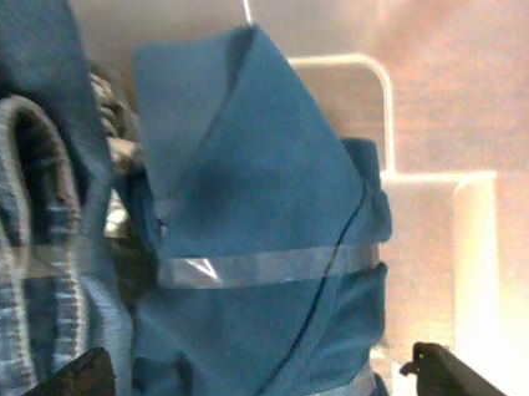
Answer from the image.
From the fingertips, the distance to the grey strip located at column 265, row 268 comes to 0.071 metres.
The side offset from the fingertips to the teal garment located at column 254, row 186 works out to 0.003 metres to the right.
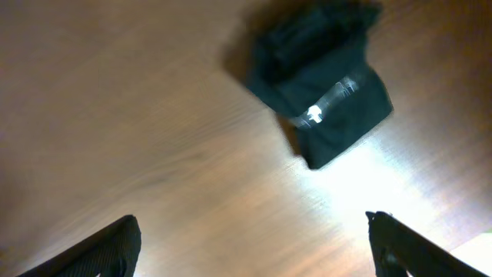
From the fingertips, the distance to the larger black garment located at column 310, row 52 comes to 0.186 metres.
